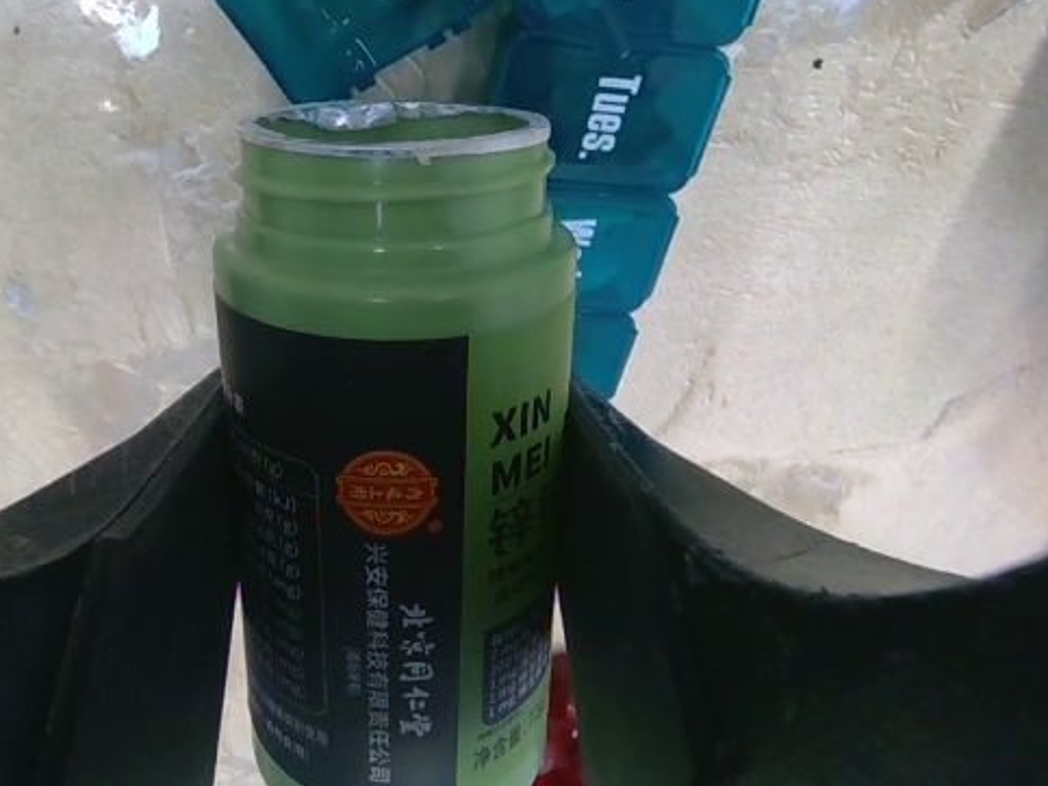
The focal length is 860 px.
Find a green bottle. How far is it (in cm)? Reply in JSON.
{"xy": [398, 259], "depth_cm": 9.5}
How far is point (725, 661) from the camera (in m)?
0.065
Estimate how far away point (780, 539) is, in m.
0.077
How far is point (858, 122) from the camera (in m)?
0.179
